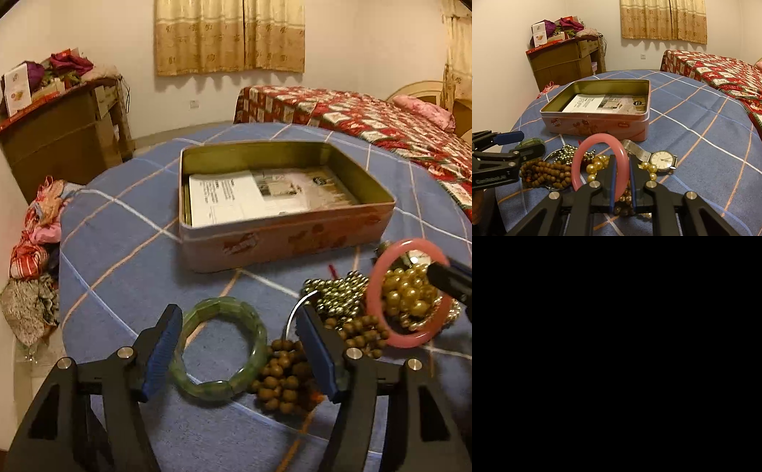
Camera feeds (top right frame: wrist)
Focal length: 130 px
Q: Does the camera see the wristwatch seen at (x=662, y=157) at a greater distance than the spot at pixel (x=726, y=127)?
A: No
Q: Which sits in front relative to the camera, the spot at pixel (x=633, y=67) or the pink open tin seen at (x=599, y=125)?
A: The pink open tin seen at (x=599, y=125)
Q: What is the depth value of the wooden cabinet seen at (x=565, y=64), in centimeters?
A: Approximately 113.6 cm
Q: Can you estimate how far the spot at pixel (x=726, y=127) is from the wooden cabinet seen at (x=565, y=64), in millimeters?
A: Approximately 1300 mm
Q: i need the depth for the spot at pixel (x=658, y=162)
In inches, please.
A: Approximately 6.0 in
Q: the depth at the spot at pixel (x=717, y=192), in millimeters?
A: Approximately 103 mm
